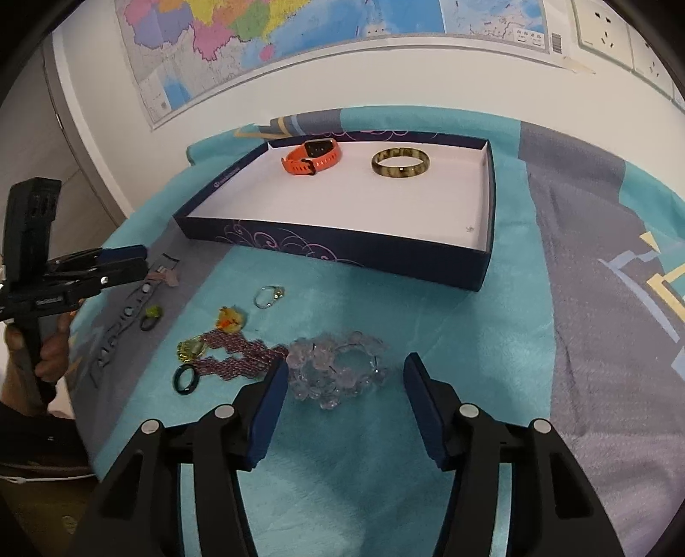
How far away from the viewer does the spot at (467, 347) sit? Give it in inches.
about 4.8 in
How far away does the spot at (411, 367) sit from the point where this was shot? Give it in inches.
about 4.1 in
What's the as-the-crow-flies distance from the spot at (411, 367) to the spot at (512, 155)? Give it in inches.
about 12.5 in
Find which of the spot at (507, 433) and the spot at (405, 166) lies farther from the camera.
the spot at (405, 166)
